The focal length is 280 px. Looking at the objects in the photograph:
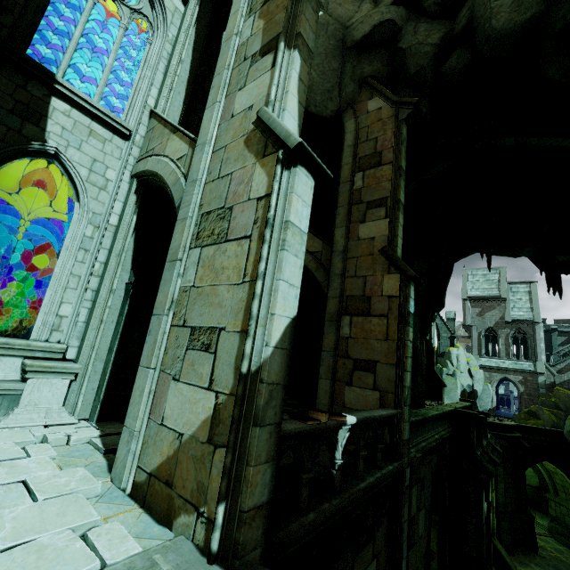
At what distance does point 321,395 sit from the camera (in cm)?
886

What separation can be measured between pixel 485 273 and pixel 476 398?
764 inches

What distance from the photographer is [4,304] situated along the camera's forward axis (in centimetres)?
1194

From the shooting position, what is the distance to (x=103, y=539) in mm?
2980

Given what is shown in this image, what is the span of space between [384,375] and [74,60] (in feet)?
57.1

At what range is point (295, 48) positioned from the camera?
493 cm

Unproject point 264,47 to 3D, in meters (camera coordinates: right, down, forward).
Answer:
(-0.39, -4.47, 5.37)

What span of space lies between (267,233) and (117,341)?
5361mm

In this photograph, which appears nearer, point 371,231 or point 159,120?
point 159,120

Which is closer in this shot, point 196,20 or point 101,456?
point 101,456

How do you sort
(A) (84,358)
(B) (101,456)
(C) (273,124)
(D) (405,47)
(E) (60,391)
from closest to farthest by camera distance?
(C) (273,124) → (B) (101,456) → (E) (60,391) → (A) (84,358) → (D) (405,47)

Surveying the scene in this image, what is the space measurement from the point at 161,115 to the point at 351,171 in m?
6.54

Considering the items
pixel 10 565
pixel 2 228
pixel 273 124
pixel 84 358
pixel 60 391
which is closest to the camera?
pixel 10 565

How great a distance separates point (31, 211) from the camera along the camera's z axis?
41.8 ft

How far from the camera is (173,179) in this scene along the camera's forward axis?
245 inches

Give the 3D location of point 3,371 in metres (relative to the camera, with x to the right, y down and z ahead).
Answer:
(-5.78, 1.78, 5.84)

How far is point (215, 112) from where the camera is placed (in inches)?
225

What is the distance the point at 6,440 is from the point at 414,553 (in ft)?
34.7

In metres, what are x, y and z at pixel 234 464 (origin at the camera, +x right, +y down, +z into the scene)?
(-0.55, 1.96, 3.12)

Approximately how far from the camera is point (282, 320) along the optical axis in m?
3.63

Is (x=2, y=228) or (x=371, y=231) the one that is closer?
(x=371, y=231)

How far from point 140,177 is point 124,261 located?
7.82 feet

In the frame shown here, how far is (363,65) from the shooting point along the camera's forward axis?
37.8 ft
